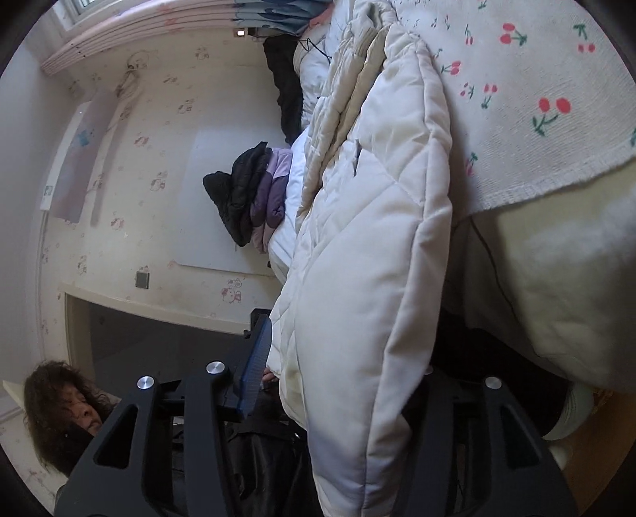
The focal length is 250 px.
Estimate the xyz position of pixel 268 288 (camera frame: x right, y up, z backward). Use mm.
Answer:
(-230, -141, -1174)

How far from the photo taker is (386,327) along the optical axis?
0.267ft

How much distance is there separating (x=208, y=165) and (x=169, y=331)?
0.934m

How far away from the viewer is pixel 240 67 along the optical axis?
1227 millimetres

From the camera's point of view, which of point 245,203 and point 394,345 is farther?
point 245,203

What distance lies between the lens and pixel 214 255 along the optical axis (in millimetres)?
1144

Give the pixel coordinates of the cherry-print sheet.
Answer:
(524, 95)

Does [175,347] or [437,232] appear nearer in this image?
[437,232]

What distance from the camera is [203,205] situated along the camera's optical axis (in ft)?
3.781

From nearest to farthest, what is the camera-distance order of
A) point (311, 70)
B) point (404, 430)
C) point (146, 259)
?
point (404, 430), point (311, 70), point (146, 259)

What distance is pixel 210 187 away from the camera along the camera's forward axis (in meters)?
0.897

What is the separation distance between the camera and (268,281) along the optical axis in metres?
1.176

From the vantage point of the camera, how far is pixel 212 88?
1199 mm

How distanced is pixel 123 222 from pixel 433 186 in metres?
1.526

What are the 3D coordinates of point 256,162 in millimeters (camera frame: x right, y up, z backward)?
(-224, 364, -858)

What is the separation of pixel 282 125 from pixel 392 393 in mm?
1295

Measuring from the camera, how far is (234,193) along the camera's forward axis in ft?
2.814

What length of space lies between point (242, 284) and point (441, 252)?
1156mm
